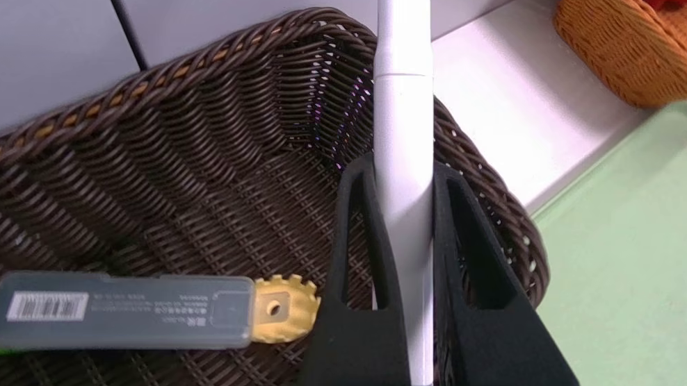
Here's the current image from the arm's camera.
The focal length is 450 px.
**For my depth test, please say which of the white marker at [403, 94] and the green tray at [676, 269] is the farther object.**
green tray

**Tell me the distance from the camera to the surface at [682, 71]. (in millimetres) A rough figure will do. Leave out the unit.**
319

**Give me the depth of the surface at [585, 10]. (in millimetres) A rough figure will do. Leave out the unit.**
362

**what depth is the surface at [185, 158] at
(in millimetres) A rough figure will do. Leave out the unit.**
266

